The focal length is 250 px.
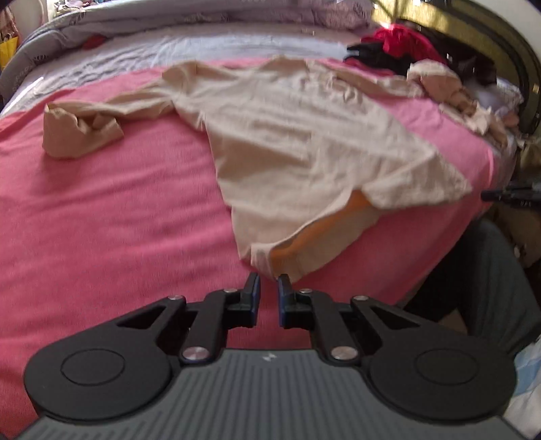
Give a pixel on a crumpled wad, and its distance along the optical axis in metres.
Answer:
(78, 132), 0.245 metres

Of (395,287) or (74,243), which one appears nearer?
(74,243)

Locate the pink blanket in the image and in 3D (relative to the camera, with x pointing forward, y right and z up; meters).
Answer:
(112, 210), at (0.220, -0.163, 0.010)

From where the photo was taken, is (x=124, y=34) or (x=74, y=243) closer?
(x=74, y=243)

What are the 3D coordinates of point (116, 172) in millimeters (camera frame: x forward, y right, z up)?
(254, -184, 57)

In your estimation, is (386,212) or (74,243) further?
(386,212)

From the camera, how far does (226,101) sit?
0.367m

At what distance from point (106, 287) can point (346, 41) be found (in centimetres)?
122.1

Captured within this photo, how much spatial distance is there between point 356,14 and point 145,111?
1319mm

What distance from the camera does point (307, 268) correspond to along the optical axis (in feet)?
0.676

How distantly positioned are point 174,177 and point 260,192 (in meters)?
0.098

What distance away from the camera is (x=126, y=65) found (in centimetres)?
49.0

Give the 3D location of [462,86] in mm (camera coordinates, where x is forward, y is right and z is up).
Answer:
(554, 613, 430)

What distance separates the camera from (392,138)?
359mm

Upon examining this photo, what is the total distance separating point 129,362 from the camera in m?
0.051

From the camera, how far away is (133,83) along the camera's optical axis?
0.411m

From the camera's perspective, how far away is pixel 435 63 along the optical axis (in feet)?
1.804

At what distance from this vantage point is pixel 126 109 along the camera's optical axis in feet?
1.017

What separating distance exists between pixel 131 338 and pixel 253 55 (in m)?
0.725
